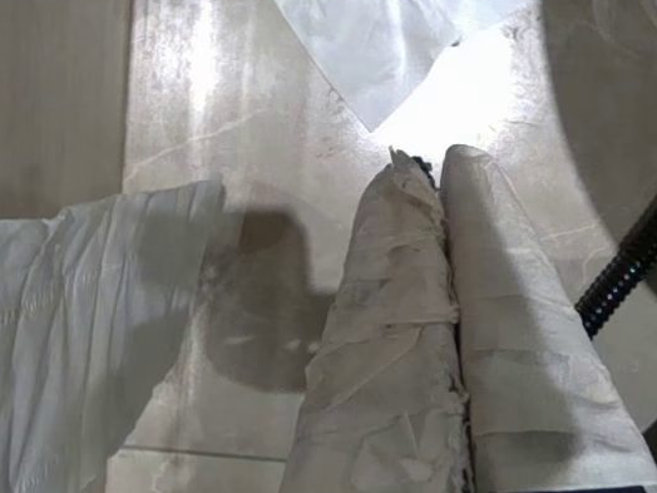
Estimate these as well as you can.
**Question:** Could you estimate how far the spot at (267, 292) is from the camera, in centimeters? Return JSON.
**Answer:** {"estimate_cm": 59.4}

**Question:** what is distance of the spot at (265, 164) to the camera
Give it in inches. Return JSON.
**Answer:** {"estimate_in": 23.2}

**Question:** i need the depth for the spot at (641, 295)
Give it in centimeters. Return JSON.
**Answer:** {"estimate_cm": 59.2}

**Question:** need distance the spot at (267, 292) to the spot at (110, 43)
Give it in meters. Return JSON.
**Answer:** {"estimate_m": 0.203}

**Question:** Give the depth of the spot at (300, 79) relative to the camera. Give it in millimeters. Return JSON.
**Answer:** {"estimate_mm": 582}

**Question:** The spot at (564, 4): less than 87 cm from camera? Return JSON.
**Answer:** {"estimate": true}

